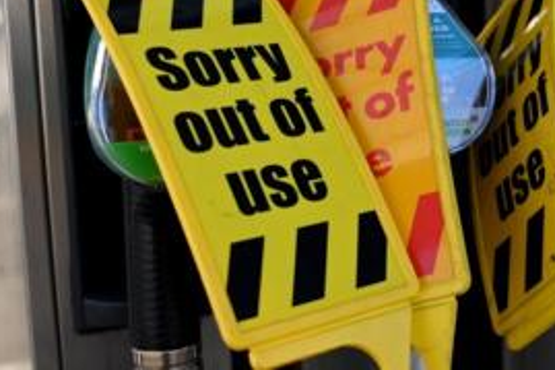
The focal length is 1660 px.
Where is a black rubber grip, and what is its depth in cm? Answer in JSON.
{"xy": [157, 273], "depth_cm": 109.4}
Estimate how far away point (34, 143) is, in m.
1.22
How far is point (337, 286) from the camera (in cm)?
106.2
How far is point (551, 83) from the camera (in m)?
1.21
